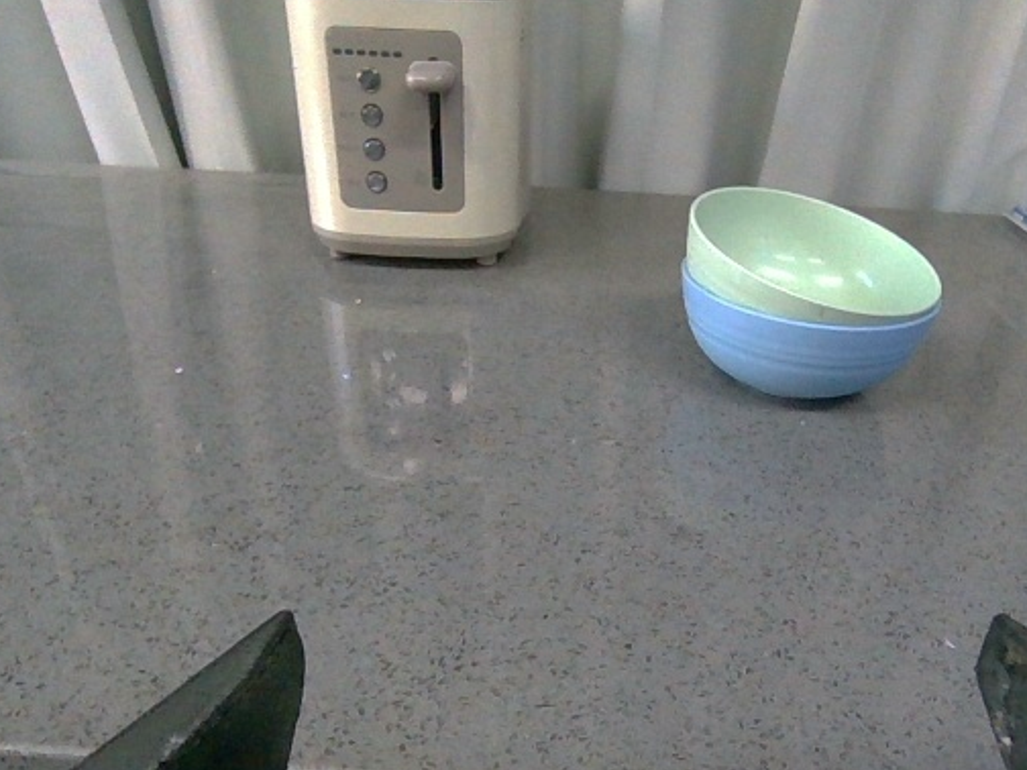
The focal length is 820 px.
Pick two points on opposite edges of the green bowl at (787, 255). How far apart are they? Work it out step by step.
Real size ≈ 13.2 cm
Edge pixels: (689, 230), (941, 293)
Apparent size = √((941 - 689)² + (293 - 230)²) = 260 px
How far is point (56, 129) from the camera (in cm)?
80.2
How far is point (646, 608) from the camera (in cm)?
28.9
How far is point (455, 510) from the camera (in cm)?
33.6
